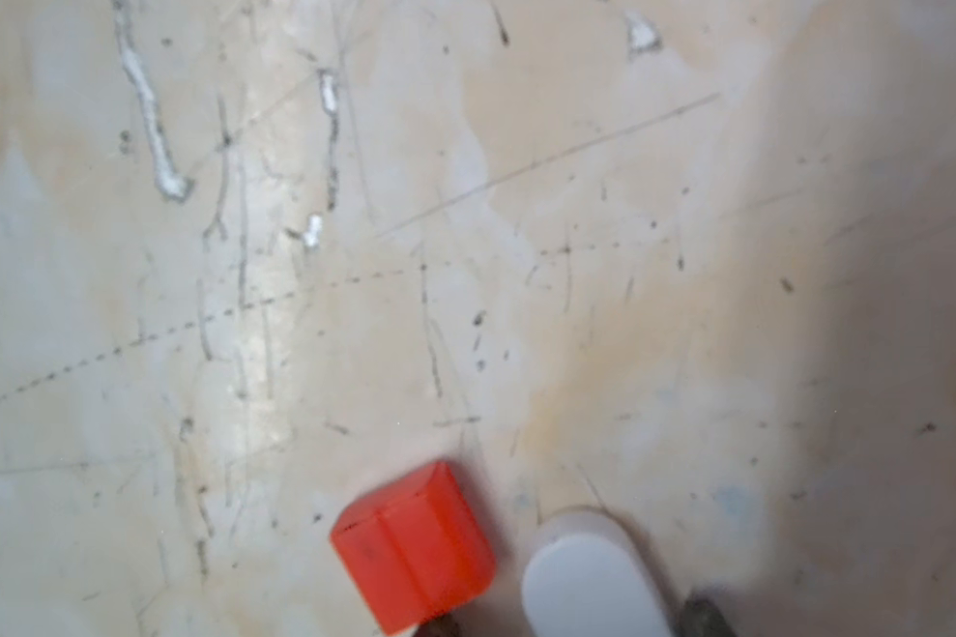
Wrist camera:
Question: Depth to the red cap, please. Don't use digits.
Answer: nine centimetres

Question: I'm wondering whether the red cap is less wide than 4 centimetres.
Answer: yes

